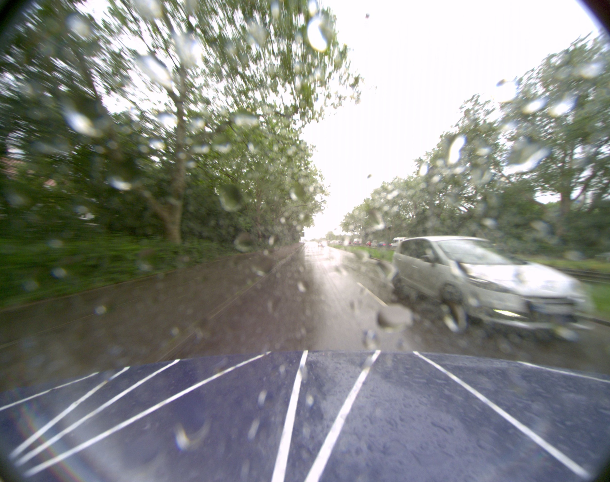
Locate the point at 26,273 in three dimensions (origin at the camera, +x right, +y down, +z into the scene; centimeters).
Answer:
(-623, 66, 477)

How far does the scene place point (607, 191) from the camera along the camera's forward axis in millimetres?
20069

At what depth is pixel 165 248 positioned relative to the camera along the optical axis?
9875 millimetres

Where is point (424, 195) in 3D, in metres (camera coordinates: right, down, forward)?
(19.01, -7.62, 34.52)

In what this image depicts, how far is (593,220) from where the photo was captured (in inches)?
723

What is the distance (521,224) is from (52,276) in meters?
42.5

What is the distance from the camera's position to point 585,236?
20975 millimetres

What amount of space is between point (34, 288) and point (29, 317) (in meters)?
1.38

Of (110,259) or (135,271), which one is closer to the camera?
(110,259)

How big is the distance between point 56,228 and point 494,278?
14.8 meters

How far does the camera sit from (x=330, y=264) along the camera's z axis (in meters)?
13.9

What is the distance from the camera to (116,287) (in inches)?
272

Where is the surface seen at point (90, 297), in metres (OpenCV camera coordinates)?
(-5.90, 1.47, 5.85)

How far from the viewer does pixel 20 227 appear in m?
7.69

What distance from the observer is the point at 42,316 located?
4.45 metres

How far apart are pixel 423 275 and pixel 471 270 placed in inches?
36.4

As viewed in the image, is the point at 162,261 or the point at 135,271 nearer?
the point at 135,271

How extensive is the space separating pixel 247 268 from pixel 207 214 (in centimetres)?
875

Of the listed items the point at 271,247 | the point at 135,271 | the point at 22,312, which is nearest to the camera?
the point at 22,312

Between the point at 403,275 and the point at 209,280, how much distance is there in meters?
6.91

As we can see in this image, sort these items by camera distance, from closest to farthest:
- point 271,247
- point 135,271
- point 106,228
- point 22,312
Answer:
point 22,312 < point 135,271 < point 106,228 < point 271,247

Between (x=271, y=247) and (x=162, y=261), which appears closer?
(x=162, y=261)

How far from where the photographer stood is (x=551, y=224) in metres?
25.6
